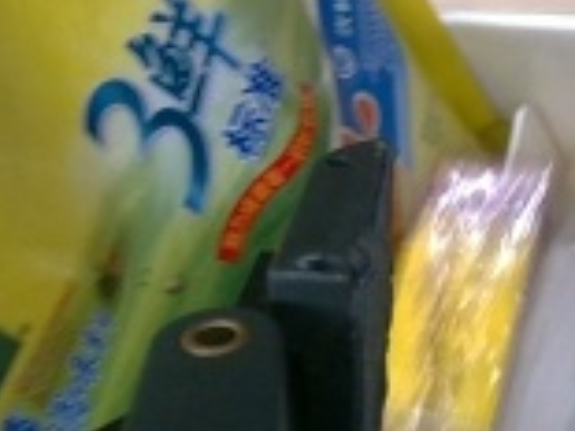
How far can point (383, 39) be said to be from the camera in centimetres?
17.0

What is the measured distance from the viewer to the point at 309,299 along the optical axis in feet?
0.242

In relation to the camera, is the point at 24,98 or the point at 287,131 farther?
the point at 287,131

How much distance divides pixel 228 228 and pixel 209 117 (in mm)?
18

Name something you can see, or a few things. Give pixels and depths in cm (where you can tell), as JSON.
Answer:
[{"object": "small yellow packet", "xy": [461, 313]}, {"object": "yellow pouch", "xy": [72, 161], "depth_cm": 11.6}]

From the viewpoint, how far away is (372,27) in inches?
6.54

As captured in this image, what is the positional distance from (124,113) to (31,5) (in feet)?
0.061

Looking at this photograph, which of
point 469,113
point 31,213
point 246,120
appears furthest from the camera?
point 469,113

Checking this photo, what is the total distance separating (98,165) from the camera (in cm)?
11.8

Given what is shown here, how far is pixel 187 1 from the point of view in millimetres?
123

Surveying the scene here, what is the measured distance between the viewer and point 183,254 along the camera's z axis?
0.127 metres

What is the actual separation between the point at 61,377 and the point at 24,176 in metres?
0.026

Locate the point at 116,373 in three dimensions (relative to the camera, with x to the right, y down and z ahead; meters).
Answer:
(-0.020, 0.019, 0.107)

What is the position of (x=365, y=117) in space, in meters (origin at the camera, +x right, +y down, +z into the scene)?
(0.016, -0.020, 0.161)

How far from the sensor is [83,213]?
0.381 ft

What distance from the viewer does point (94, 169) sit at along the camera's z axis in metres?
0.118
